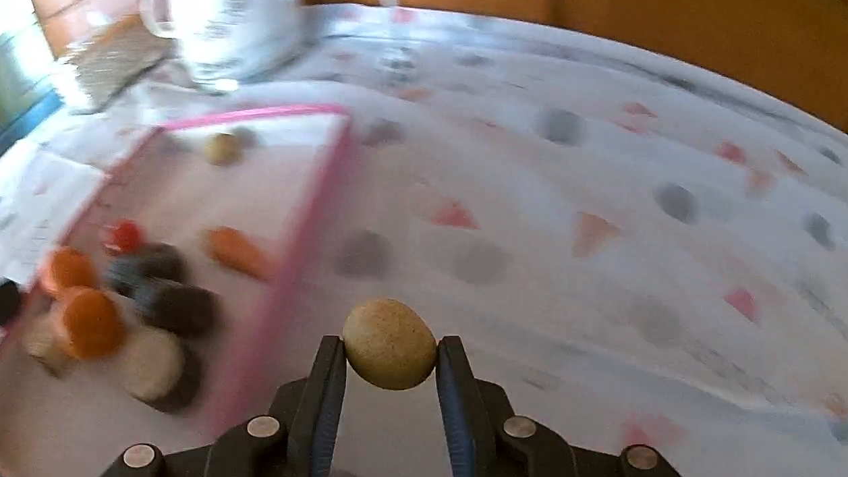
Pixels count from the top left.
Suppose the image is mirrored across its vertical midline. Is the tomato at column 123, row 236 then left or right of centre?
right
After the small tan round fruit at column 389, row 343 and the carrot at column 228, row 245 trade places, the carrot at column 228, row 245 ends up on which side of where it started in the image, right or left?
right
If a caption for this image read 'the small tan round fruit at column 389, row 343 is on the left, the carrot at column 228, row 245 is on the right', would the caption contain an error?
yes
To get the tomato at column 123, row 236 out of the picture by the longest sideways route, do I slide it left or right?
right
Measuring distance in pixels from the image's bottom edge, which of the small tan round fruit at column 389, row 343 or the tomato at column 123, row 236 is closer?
the small tan round fruit
